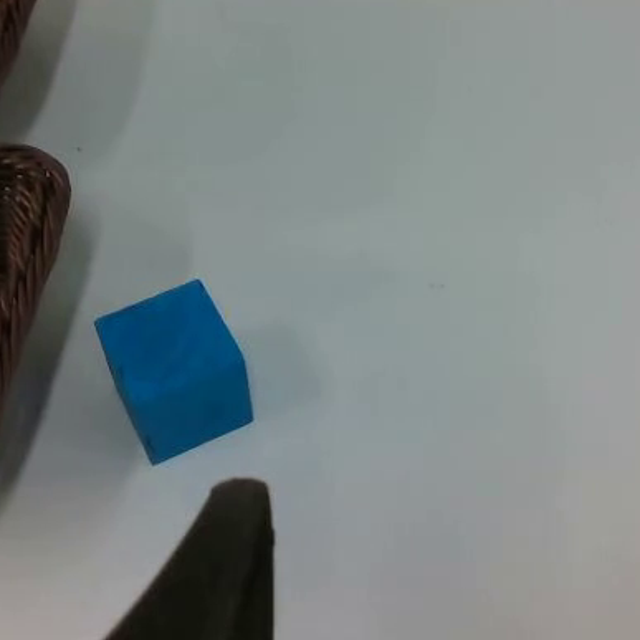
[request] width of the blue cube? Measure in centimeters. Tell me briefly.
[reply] Best guess: 5.0 cm.
